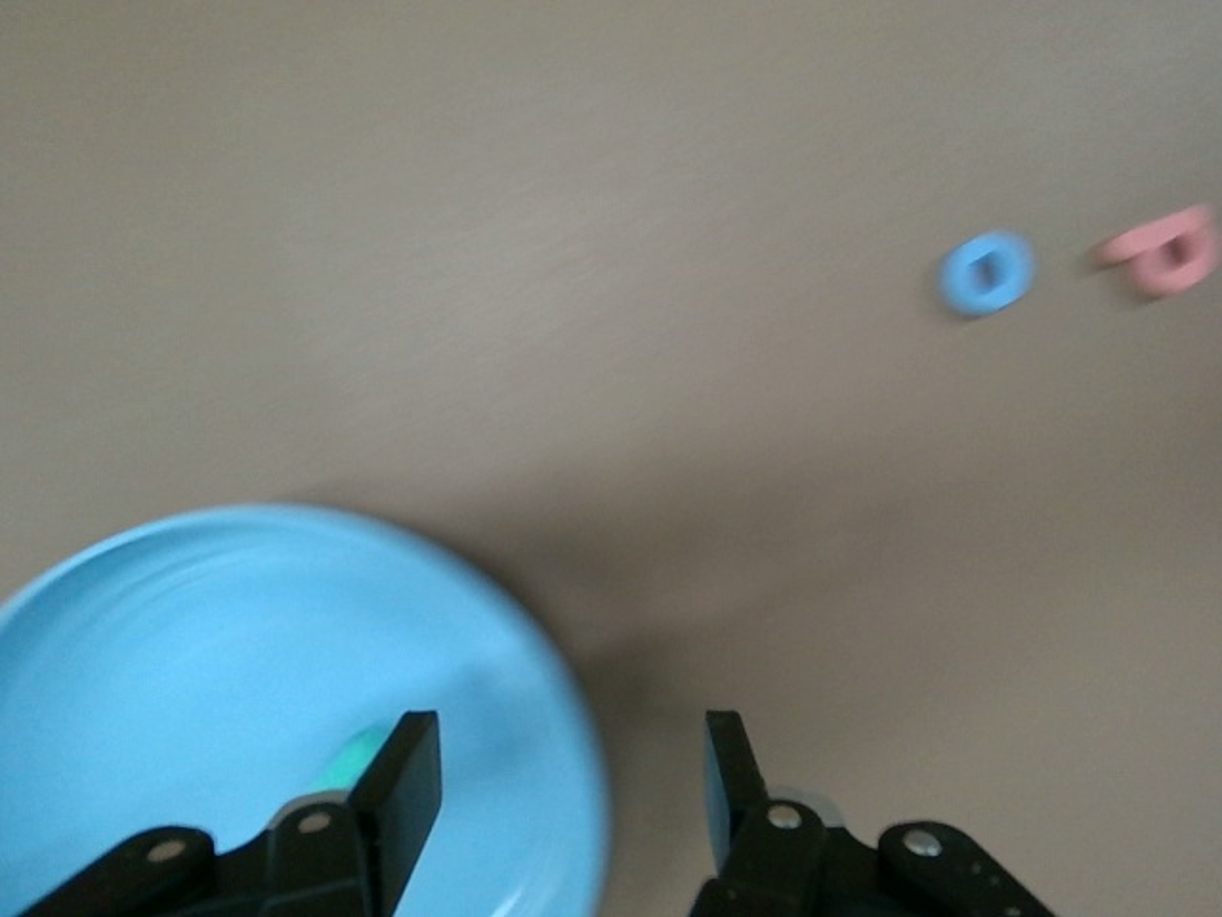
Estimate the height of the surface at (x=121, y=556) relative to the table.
0.6 inches.
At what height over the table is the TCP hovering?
3.1 inches.
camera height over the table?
9.4 inches.
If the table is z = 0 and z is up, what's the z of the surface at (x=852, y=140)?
0.0 inches.
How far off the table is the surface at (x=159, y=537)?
0.7 inches.
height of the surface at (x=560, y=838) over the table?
0.8 inches.
